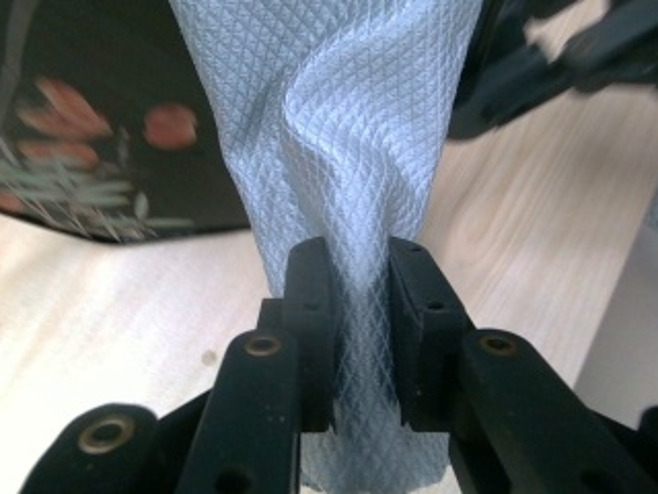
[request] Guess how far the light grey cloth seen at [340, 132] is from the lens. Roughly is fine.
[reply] 0.09 m
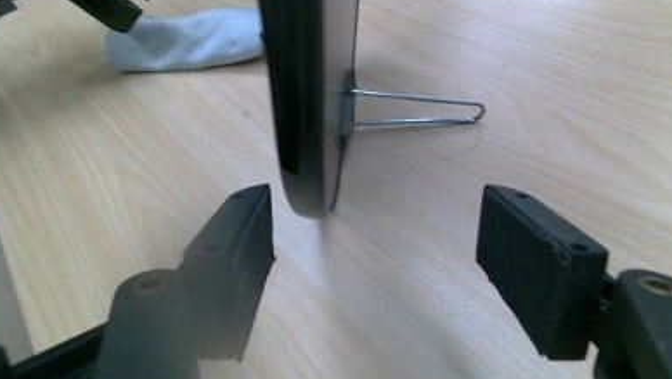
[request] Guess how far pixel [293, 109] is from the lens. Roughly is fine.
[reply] 0.09 m
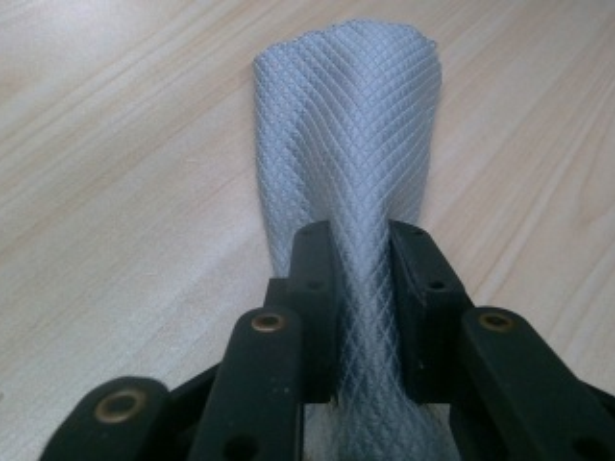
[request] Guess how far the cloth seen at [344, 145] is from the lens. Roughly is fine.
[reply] 0.10 m
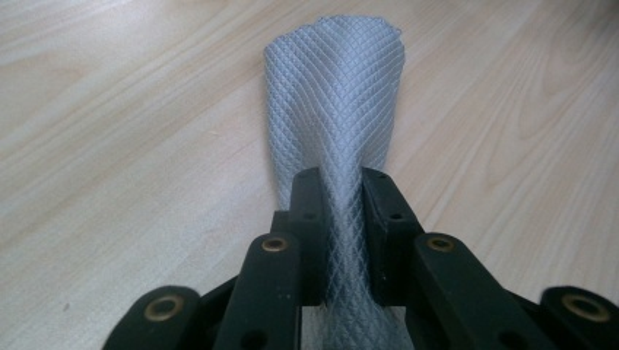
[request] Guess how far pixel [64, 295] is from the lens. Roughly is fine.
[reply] 0.10 m
